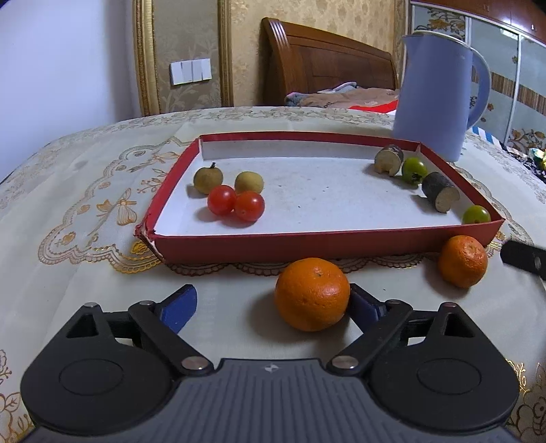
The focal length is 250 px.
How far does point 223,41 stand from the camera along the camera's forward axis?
2.691 feet

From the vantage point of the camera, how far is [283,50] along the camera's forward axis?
1.002 metres

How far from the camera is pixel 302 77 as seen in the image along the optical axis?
3.738 ft

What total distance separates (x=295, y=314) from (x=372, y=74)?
7.143ft

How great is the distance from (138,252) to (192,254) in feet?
0.196

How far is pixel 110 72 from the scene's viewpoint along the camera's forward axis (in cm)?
64.9

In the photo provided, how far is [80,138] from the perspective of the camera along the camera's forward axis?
48.3 cm

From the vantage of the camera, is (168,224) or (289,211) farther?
(289,211)

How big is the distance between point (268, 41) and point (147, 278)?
50.42 inches

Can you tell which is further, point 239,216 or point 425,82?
point 425,82

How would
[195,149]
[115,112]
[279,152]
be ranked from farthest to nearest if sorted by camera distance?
[115,112] > [279,152] > [195,149]

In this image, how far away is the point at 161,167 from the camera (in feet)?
0.994

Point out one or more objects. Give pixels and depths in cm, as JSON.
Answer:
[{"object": "cream gold-embroidered cloth", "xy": [85, 191], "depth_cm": 26.9}, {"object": "smaller orange", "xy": [462, 261], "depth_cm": 14.5}]

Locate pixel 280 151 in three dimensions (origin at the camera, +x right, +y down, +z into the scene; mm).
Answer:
(13, -96, 316)

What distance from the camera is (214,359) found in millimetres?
124

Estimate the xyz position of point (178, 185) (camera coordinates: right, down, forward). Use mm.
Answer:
(-89, -39, 233)

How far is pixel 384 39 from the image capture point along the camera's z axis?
5.952ft

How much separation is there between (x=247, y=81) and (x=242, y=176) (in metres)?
1.035
